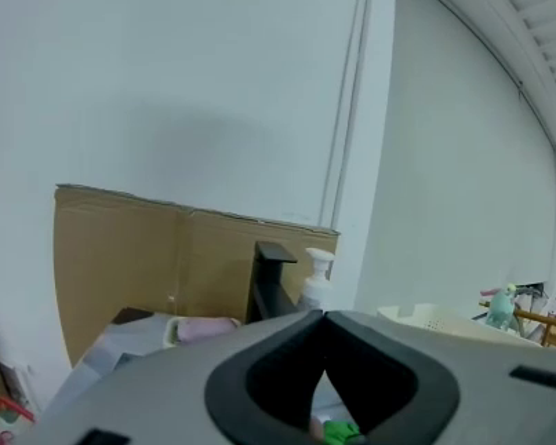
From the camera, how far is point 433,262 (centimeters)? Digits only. 80.4
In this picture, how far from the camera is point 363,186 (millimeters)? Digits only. 458
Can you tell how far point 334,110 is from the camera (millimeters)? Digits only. 454
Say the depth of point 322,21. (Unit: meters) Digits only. 0.421
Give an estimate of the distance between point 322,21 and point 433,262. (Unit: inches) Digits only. 41.8
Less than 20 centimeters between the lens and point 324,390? nope
